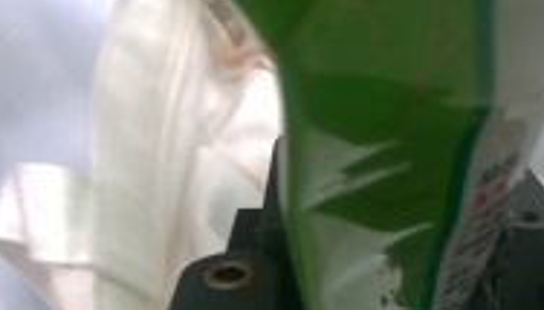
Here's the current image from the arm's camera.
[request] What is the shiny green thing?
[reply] It is a glossy plastic packet with printing along its side.
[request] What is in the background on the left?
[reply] Pale, cream-white fabric
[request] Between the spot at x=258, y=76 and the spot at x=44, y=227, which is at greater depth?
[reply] the spot at x=258, y=76
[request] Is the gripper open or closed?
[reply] Closed on an object
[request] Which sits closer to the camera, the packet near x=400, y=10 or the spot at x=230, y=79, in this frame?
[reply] the packet near x=400, y=10
